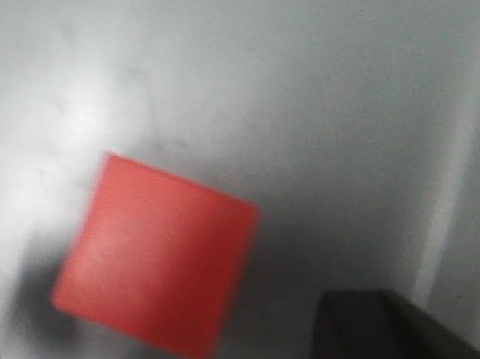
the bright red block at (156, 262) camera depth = 14.0 cm
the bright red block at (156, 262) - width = 3.4 cm
